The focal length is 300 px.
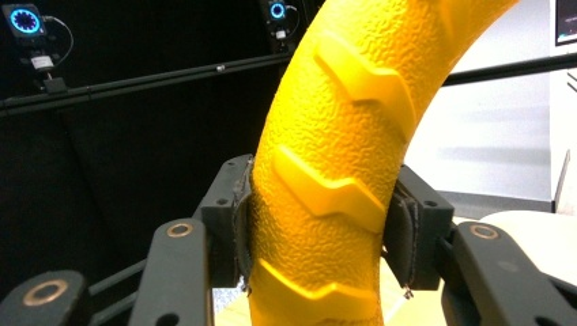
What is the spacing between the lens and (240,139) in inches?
51.21

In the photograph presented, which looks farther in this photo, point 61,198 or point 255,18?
point 255,18

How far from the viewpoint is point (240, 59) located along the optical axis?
1256 mm

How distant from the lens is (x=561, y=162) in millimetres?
1487

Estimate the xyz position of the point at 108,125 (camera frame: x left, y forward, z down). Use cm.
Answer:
(60.5, 99.2, -12.9)

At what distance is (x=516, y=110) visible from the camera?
134.8cm

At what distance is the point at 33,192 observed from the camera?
0.897 meters

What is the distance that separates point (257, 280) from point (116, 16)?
114.5cm

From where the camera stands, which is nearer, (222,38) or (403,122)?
(403,122)

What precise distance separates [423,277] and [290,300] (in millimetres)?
35

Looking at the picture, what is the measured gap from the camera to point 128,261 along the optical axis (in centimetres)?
109.2

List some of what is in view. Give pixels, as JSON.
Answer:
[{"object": "yellow ring", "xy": [327, 189]}]

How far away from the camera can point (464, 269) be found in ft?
0.208

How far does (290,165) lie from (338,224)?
1.8 centimetres

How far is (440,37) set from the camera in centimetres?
6.4

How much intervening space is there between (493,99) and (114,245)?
5.704ft

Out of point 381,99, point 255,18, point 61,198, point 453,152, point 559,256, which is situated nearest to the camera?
point 381,99

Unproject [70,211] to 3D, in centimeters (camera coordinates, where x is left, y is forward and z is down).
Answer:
(71.4, 96.3, 15.6)
